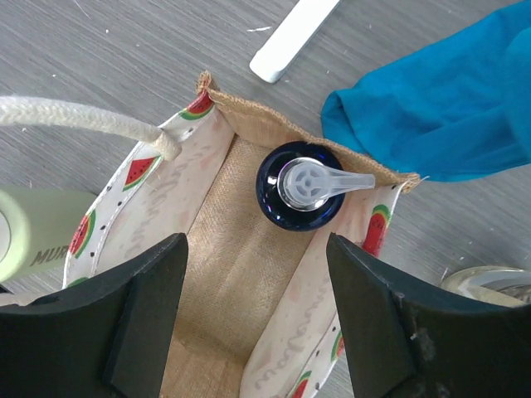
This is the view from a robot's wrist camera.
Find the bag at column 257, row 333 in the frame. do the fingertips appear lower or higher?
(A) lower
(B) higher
(B) higher
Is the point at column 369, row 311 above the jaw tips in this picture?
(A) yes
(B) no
(B) no
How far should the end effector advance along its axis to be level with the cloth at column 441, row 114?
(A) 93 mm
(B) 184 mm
(B) 184 mm
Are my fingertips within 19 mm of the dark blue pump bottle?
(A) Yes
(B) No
(B) No
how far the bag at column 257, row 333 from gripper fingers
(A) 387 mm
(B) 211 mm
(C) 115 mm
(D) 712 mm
(B) 211 mm
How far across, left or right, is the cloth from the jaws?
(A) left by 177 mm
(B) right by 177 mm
(B) right by 177 mm
